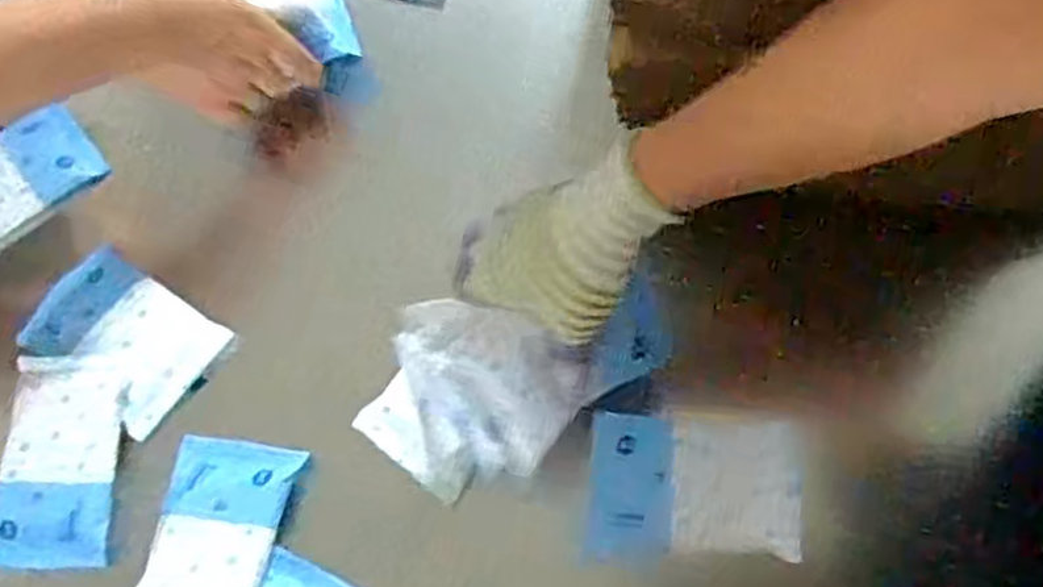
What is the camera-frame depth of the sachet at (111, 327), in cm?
65.5
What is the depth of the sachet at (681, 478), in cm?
59.4
